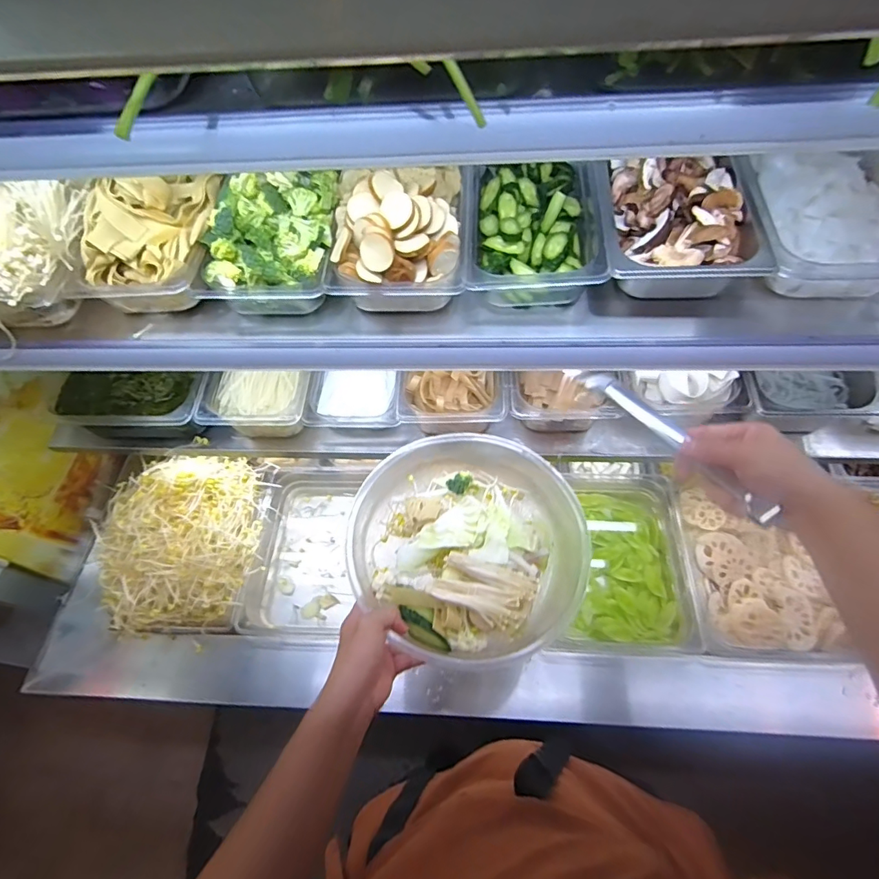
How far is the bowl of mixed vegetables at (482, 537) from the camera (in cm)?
64.3
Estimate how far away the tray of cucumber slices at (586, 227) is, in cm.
63.2
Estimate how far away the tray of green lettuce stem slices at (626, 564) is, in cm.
89.4
